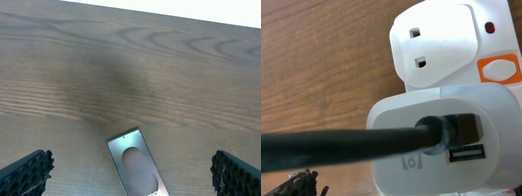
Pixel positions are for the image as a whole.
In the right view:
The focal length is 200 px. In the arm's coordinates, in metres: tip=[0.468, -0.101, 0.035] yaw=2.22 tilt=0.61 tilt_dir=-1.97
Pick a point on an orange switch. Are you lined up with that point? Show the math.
Orange switch: at (498, 68)
Going straight down, the gripper lands at: (404, 183)
Gap right in the picture: about 0.044 m
Gap up in the picture: about 0.058 m
Picture right, in the arm's axes = (cos(yaw), sin(yaw)) = (cos(2.22), sin(2.22)) = (-0.605, 0.797)
Picture up, in the arm's axes = (-sin(yaw), cos(yaw)) = (-0.797, -0.605)
Move = gap right * picture right + gap up * picture up = 0.044 * (-0.605, 0.797) + 0.058 * (-0.797, -0.605) = (-0.073, 0.000) m
Target = tip + move = (0.468, -0.101) + (-0.073, 0.000) = (0.395, -0.101) m
Length of the move = sqrt((-0.073)^2 + 0.000^2) = 0.073 m
Lined up (within 0.02 m)? 0.073 >= 0.02, so no
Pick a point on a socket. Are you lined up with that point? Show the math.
Socket: at (503, 42)
Going straight down, the gripper lands at: (404, 183)
Gap right in the picture: about 0.047 m
Gap up in the picture: about 0.072 m
Picture right, in the arm's axes = (cos(yaw), sin(yaw)) = (cos(2.22), sin(2.22)) = (-0.605, 0.797)
Picture up, in the arm's axes = (-sin(yaw), cos(yaw)) = (-0.797, -0.605)
Move = gap right * picture right + gap up * picture up = 0.047 * (-0.605, 0.797) + 0.072 * (-0.797, -0.605) = (-0.086, -0.006) m
Target = tip + move = (0.468, -0.101) + (-0.086, -0.006) = (0.382, -0.107) m
Length of the move = sqrt((-0.086)^2 + (-0.006)^2) = 0.086 m
Lined up (within 0.02 m)? 0.086 >= 0.02, so no
